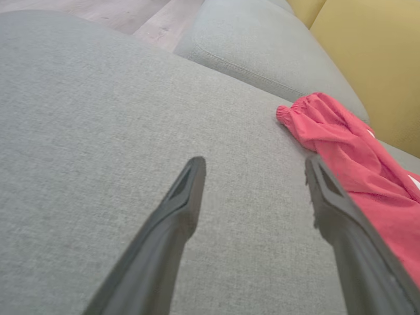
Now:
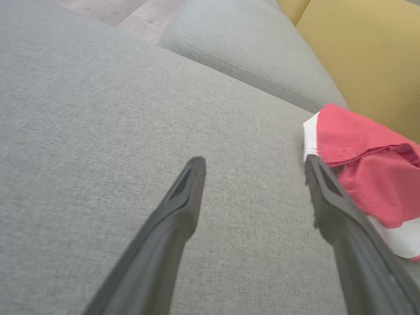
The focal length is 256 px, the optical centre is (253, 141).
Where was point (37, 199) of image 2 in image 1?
[65, 218]
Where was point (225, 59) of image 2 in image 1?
[242, 65]
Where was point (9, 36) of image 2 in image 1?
[33, 50]
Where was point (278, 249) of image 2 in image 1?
[306, 268]
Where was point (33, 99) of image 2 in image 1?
[59, 114]
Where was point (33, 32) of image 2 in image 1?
[56, 45]
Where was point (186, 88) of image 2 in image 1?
[206, 99]
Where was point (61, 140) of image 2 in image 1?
[87, 156]
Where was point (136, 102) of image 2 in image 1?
[158, 114]
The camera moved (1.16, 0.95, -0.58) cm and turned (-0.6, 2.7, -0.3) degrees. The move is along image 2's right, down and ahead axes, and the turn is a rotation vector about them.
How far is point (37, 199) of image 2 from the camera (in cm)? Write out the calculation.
Same point in image 1: (65, 218)
Lens distortion: too large to triangulate
Depth by eye ≈ 15.7 cm
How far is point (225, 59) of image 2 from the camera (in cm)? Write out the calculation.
Same point in image 1: (242, 65)
Lens distortion: small
Without the rotation = (242, 65) rotated by (0.6, -2.7, 0.3) degrees = (230, 62)
Shift in x = 230 - 225 = 5 px, too small to triangulate
Depth by eye ≈ 59.1 cm
